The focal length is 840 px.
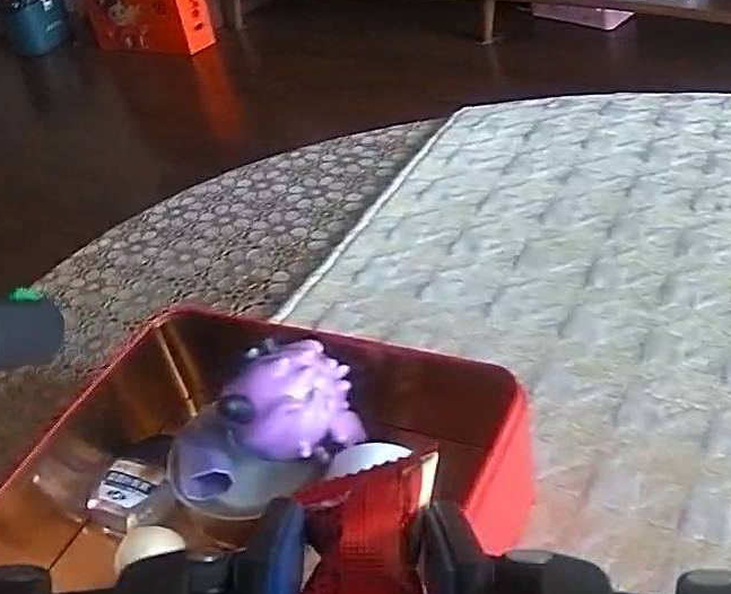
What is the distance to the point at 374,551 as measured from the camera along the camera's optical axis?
5.24 inches

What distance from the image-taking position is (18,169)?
1993mm

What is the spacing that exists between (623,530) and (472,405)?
0.079 metres

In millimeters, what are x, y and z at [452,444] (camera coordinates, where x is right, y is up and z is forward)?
(36, -61, 348)

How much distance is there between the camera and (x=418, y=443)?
1.162 feet

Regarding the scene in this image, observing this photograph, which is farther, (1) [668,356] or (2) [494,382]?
(1) [668,356]

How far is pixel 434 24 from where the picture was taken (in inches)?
83.00

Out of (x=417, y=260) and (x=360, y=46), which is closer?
(x=417, y=260)

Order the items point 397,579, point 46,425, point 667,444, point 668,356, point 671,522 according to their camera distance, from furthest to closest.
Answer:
point 46,425 > point 668,356 > point 667,444 > point 671,522 > point 397,579

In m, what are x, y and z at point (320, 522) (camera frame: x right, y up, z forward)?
(-0.008, -0.038, 0.139)

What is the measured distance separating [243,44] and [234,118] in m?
0.489

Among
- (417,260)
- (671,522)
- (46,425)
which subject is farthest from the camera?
(417,260)

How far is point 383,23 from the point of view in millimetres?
2181

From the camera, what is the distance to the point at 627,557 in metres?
0.305

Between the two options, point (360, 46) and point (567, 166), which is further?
point (360, 46)

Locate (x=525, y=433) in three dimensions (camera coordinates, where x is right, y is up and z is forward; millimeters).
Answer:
(60, -51, 310)

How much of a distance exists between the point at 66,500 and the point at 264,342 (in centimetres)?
11.6

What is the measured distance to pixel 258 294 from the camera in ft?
1.648

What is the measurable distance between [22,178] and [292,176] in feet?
5.125

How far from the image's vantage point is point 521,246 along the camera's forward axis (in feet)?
1.569

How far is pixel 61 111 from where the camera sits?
223.3 centimetres

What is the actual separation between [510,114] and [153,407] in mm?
353

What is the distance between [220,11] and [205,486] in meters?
2.294
